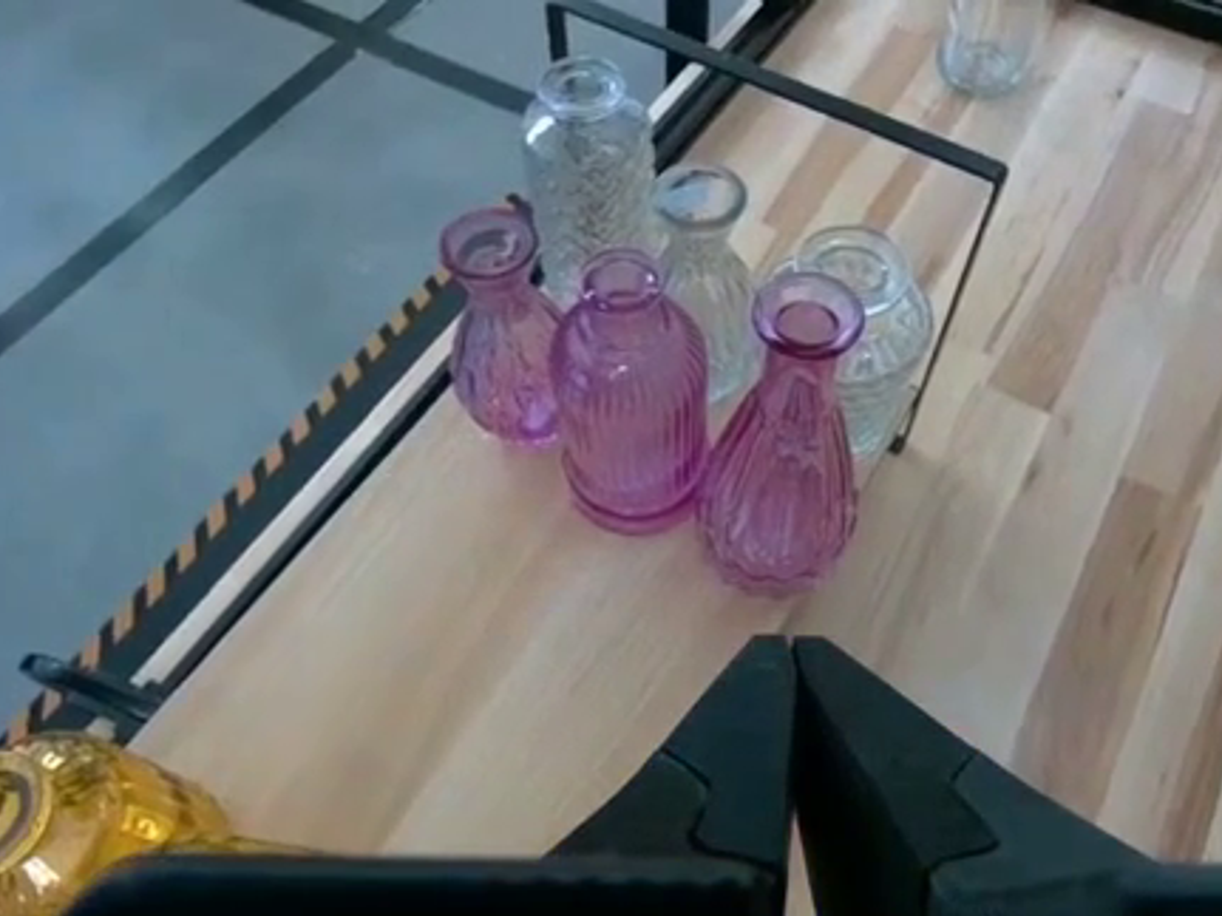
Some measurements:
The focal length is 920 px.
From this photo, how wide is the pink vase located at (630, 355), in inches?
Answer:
2.2
